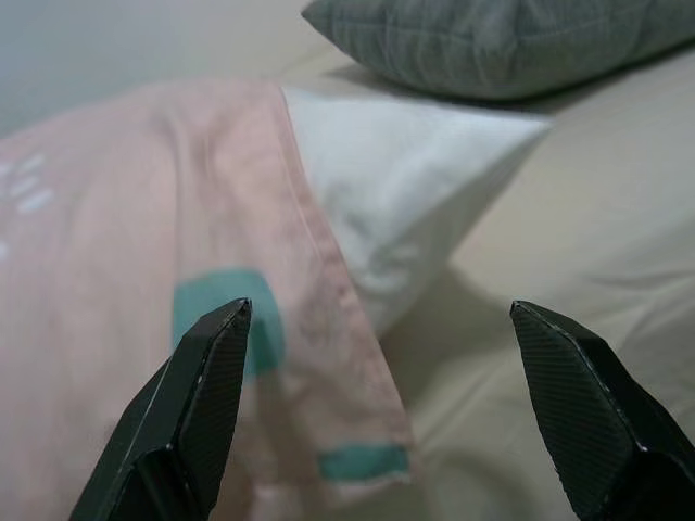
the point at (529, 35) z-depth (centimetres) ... 28.8
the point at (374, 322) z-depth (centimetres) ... 14.2
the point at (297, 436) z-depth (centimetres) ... 12.5
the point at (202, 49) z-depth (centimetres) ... 84.7
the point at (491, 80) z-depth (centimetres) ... 29.7
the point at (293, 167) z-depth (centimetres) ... 15.8
